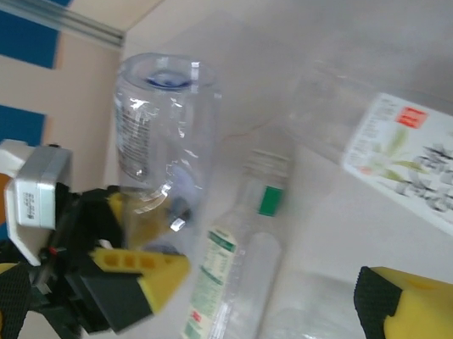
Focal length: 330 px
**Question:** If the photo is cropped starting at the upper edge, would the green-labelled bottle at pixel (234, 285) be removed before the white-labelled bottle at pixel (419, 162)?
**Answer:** no

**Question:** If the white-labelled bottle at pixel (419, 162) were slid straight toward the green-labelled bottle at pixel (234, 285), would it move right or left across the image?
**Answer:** left

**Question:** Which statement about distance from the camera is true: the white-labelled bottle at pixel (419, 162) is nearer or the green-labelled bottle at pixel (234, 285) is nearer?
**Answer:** the white-labelled bottle is nearer

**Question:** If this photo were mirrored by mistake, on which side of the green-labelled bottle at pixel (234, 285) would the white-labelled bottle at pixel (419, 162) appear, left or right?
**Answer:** left

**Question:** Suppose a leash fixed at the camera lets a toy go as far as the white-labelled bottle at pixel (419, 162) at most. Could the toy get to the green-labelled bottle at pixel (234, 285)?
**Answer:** no

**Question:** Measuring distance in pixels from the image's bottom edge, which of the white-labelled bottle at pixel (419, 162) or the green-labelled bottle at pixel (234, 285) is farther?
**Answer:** the white-labelled bottle

